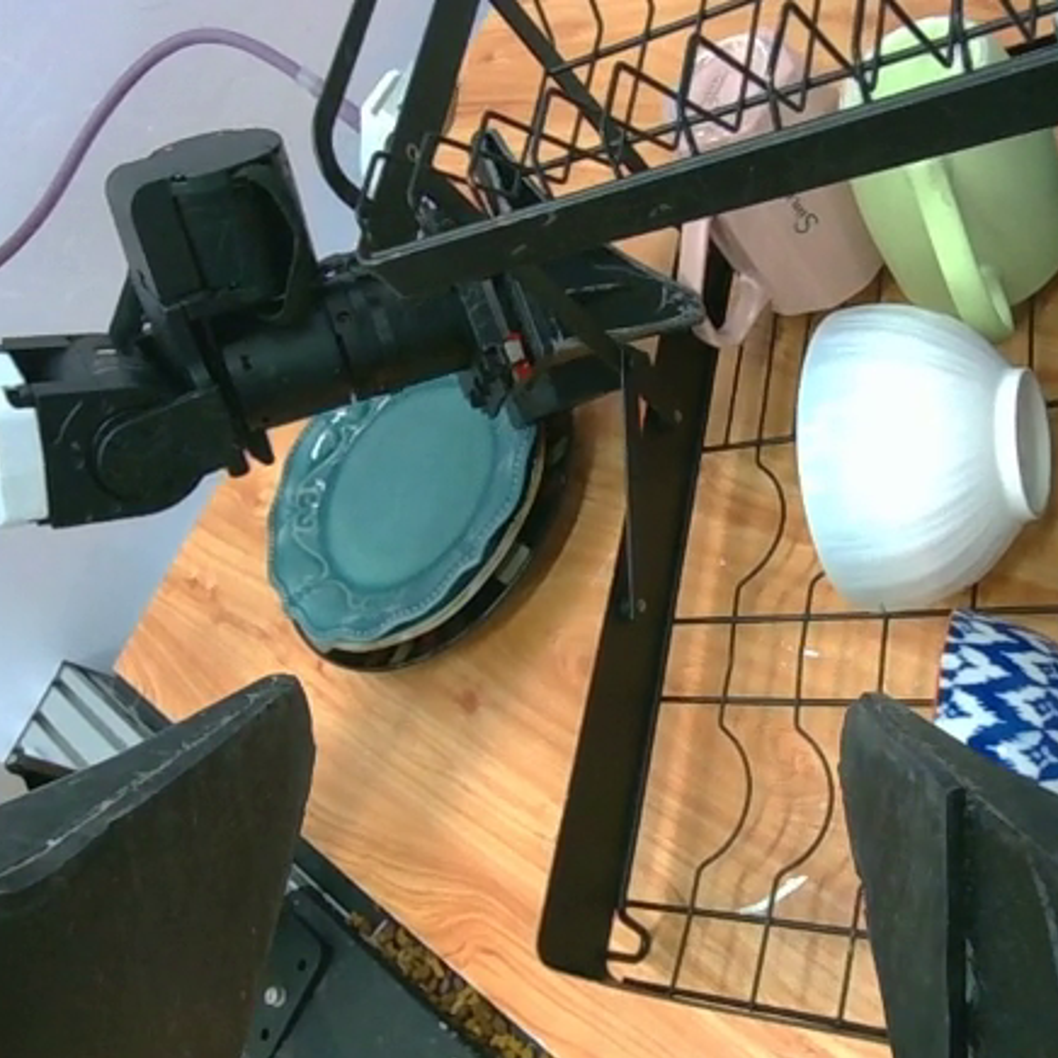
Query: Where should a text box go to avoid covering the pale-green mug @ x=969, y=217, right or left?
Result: Left.
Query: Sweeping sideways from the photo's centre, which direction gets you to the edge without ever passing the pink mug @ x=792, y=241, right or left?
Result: Left.
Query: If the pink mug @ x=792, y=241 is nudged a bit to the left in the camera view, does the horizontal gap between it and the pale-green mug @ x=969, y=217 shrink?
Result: No.
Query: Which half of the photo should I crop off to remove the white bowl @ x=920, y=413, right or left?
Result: Right.
